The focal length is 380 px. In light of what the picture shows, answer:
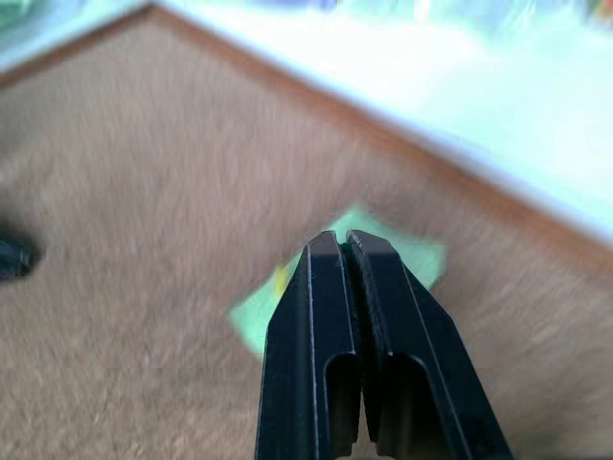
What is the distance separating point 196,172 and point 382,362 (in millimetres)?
155

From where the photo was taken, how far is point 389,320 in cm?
6.5

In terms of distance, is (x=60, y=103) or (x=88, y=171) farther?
(x=60, y=103)

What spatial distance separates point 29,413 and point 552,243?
0.208 meters

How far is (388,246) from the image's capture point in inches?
3.24

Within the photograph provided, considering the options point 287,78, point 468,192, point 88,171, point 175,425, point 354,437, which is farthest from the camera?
point 287,78

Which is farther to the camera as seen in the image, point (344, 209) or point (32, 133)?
point (32, 133)

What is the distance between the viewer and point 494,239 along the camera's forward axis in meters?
0.157

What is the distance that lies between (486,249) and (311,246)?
10.1 centimetres

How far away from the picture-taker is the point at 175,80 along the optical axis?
0.242m

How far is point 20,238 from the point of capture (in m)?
0.176

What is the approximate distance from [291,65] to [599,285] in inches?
8.34

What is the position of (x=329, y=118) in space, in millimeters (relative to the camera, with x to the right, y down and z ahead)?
(15, -61, 206)

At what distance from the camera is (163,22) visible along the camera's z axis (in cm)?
29.0

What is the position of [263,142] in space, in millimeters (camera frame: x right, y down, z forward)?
(-20, -46, 201)

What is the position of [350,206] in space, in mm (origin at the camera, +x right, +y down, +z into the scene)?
(22, -10, 172)

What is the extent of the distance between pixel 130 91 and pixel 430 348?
0.803 feet

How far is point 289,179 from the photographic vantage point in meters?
0.184

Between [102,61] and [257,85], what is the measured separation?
0.399 ft

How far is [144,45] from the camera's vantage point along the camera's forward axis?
27.3 centimetres

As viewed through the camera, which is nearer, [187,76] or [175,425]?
[175,425]

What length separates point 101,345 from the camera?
0.467 feet

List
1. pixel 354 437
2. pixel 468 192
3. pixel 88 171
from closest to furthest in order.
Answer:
pixel 354 437
pixel 468 192
pixel 88 171
